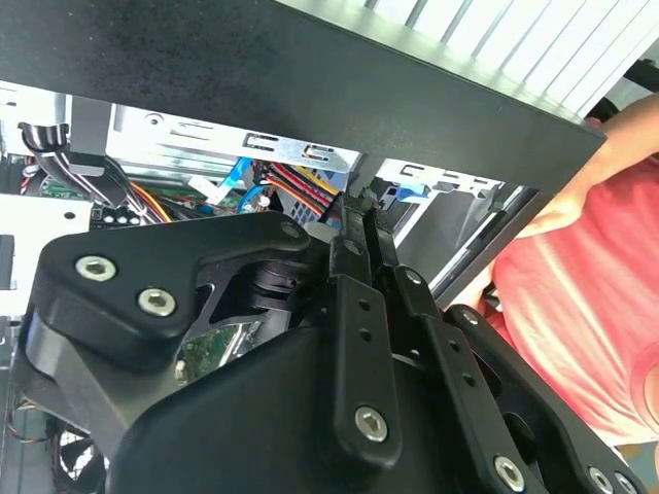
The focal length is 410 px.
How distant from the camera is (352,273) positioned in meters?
0.118

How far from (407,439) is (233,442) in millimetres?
32

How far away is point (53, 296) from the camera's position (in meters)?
0.068

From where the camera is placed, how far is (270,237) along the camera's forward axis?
11.0cm

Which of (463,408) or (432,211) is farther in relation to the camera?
(432,211)

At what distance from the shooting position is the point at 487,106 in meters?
0.156

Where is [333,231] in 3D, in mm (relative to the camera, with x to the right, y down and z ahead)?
(2, -4, 141)

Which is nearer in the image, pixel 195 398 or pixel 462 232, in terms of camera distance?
pixel 195 398

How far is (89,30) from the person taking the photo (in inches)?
3.56

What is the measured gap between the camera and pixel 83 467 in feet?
1.202

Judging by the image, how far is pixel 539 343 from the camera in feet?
2.275

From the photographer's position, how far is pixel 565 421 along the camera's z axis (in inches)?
3.66

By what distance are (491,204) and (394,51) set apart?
12.1 cm

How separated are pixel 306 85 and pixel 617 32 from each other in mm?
439

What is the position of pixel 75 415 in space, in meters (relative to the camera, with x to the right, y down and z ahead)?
(-0.044, 0.030, 0.071)

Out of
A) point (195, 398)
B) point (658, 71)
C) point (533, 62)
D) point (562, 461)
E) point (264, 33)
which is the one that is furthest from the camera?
point (658, 71)

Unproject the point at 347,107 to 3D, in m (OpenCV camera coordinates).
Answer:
(0.006, -0.044, 0.132)

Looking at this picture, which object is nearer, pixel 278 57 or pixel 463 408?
pixel 463 408

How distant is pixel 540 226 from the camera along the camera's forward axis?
0.489 m

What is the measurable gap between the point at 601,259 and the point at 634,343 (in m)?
0.125

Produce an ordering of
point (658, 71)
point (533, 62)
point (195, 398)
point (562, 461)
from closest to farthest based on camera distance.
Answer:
point (195, 398), point (562, 461), point (533, 62), point (658, 71)

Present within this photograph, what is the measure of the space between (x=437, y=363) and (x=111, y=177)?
160 millimetres
